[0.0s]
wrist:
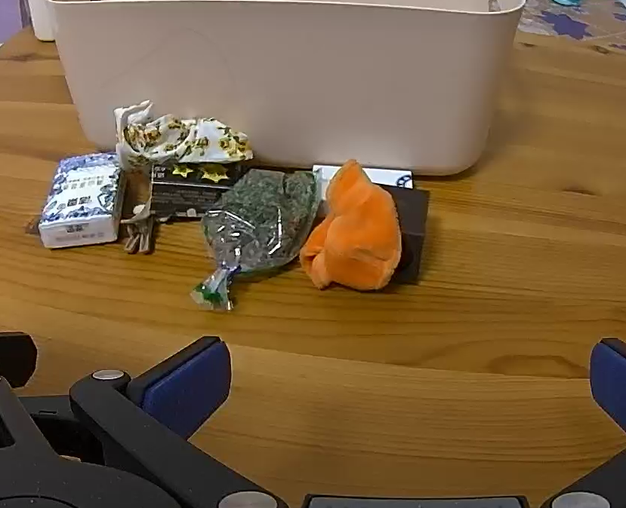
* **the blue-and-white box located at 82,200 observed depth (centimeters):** 30.5
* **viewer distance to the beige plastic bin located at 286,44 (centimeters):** 27.7
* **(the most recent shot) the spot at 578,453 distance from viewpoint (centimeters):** 21.2
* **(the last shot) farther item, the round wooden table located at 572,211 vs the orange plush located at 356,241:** round wooden table
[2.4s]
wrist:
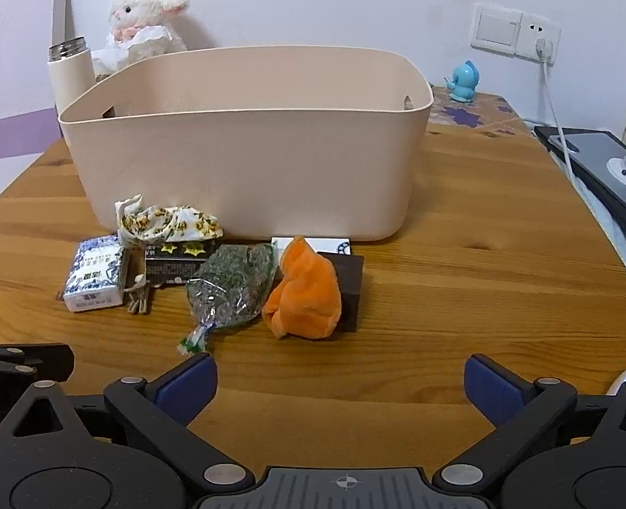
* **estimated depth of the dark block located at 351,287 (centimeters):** 24.3
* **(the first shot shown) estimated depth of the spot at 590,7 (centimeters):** 60.2
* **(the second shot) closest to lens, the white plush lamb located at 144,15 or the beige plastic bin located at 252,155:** beige plastic bin
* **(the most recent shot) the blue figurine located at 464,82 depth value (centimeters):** 58.1
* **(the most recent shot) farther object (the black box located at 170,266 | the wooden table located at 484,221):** wooden table
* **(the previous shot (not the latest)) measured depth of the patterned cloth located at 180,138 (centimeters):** 30.0
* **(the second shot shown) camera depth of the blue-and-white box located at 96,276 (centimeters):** 26.4
